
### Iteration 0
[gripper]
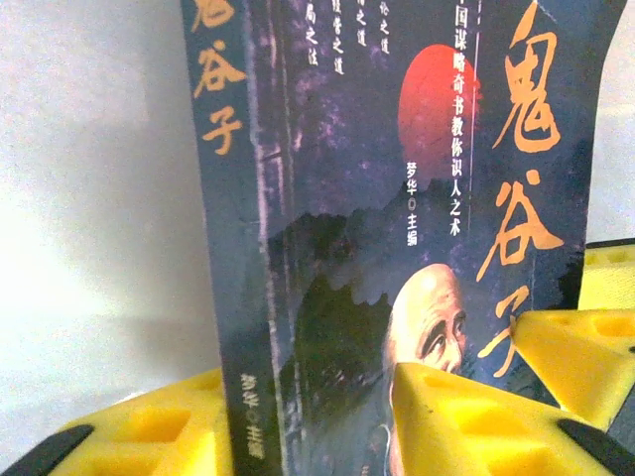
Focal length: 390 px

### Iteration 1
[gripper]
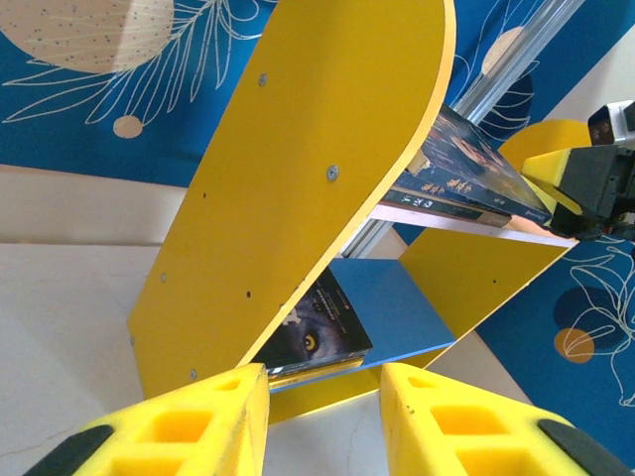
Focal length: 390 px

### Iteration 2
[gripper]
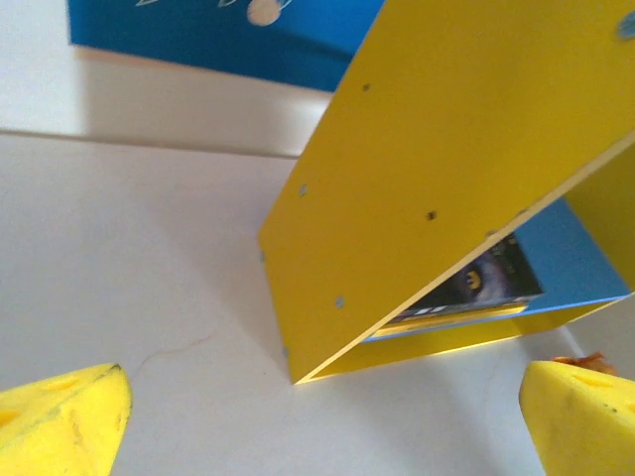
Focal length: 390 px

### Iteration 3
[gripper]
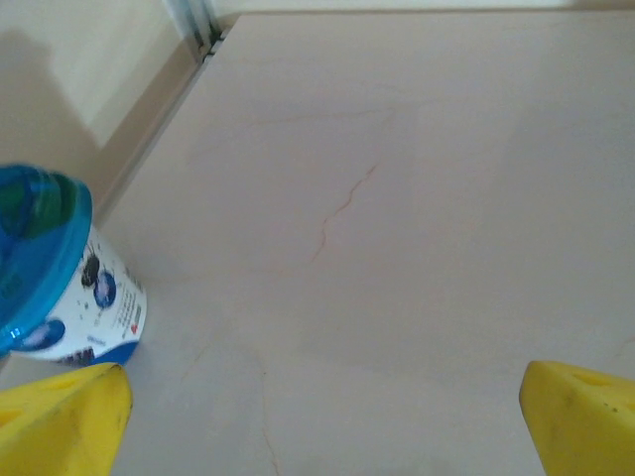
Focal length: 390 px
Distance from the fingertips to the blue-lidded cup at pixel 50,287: 13.8cm.
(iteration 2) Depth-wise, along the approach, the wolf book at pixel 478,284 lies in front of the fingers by 24.5cm.
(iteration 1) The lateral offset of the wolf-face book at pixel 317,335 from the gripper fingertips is 0.4cm to the left.
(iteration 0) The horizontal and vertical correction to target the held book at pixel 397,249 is 1.6cm to the right and 3.1cm up.
